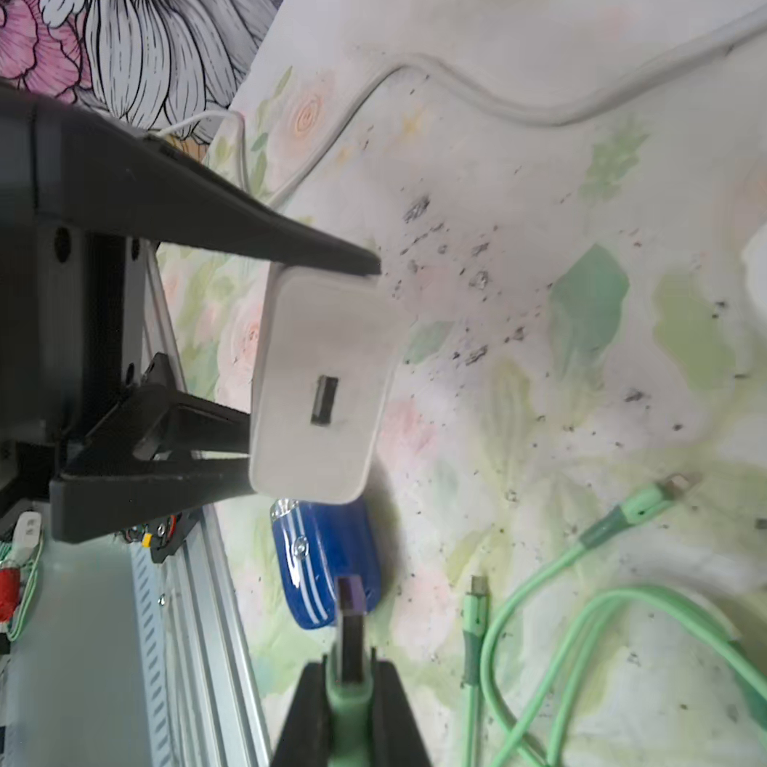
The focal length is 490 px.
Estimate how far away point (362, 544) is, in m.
0.233
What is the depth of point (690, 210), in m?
0.179
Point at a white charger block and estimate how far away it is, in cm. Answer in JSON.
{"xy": [331, 343], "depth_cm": 11.4}
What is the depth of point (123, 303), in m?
0.144
